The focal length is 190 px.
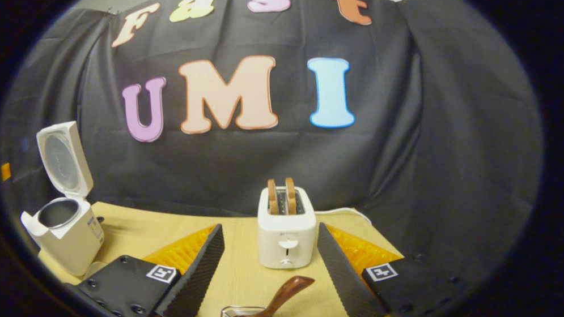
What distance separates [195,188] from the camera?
0.733m

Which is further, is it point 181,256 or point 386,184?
point 386,184

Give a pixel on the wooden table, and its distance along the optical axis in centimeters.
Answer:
[244,280], 34.1 centimeters

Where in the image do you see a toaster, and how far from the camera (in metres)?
(287, 232), 0.346 metres

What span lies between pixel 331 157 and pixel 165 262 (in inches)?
27.98

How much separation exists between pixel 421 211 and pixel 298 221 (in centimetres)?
73.4

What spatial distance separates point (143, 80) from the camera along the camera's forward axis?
578 mm

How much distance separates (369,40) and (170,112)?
3.178 ft

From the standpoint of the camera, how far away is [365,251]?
0.098 m

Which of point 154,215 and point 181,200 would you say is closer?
point 154,215

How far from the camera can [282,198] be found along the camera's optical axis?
0.458 meters

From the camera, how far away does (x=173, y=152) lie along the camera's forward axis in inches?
26.83

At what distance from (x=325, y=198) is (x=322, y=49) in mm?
730

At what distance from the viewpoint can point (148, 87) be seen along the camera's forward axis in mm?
588

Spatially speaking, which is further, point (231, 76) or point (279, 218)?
point (231, 76)

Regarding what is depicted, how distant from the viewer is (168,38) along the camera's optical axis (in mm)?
530

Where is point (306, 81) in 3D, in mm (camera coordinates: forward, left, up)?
(656, -101, 343)

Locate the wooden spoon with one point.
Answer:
(272, 308)

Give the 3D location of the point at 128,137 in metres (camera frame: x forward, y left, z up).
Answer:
(0.639, 0.731, 0.111)

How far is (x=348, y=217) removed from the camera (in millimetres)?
611
